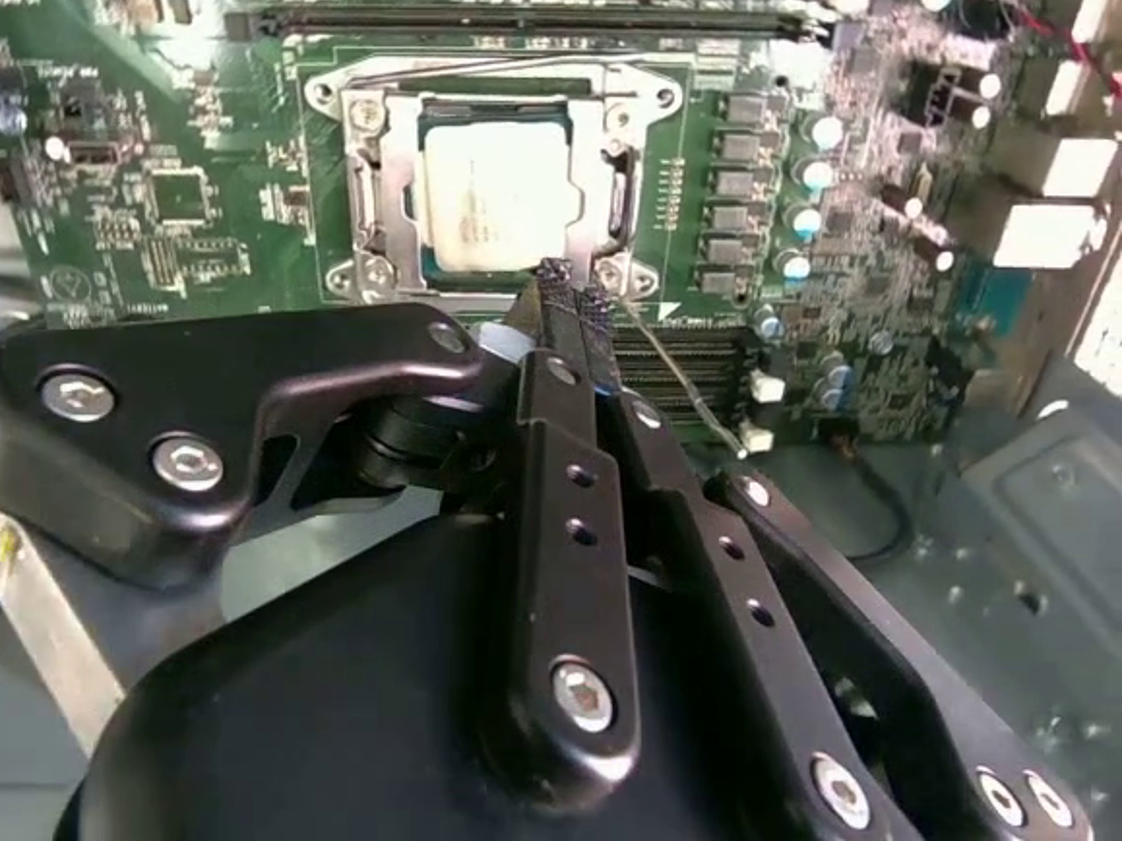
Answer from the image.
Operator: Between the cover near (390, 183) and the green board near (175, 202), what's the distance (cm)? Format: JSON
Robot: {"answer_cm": 6.5}
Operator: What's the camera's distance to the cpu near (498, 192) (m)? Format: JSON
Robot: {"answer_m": 0.215}
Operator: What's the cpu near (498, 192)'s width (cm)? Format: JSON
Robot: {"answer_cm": 4.7}
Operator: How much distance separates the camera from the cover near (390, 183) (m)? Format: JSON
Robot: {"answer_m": 0.216}
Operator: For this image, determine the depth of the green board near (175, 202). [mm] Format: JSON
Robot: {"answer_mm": 225}
